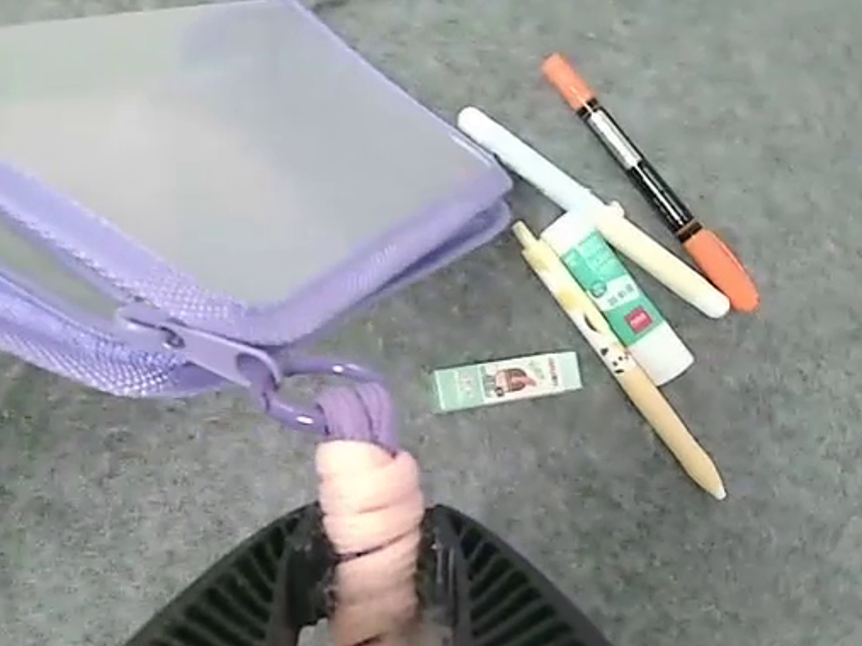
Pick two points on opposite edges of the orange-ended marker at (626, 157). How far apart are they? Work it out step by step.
Physical span ≈ 13.8 cm
Edge pixels: (544, 62), (756, 306)
Span in the image = √((756 - 544)² + (306 - 62)²) = 323 px
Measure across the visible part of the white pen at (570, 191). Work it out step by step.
Physical span ≈ 13.9 cm
Edge pixels: (463, 111), (728, 310)
Span in the image = √((728 - 463)² + (310 - 111)²) = 331 px
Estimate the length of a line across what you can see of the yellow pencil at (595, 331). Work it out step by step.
Physical span ≈ 14.0 cm
Edge pixels: (515, 225), (722, 497)
Span in the image = √((722 - 515)² + (497 - 225)²) = 342 px
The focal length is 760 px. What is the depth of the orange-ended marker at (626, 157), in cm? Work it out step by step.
Depth = focal length · physical span / span in the image = 760 · 13.8 / 323 = 32.5 cm
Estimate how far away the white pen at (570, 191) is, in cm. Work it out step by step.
Depth = focal length · physical span / span in the image = 760 · 13.9 / 331 = 31.9 cm
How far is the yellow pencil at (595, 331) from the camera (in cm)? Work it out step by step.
Depth = focal length · physical span / span in the image = 760 · 14.0 / 342 = 31.1 cm
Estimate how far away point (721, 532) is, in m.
0.316
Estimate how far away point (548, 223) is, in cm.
32.1
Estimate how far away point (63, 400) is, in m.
0.283
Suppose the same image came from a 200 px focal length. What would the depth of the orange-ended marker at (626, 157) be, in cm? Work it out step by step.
Depth = focal length · physical span / span in the image = 200 · 13.8 / 323 = 8.5 cm
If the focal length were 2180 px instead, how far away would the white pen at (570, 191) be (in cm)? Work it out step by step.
Depth = focal length · physical span / span in the image = 2180 · 13.9 / 331 = 91.5 cm
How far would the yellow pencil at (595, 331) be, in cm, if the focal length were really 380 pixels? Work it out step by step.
Depth = focal length · physical span / span in the image = 380 · 14.0 / 342 = 15.6 cm
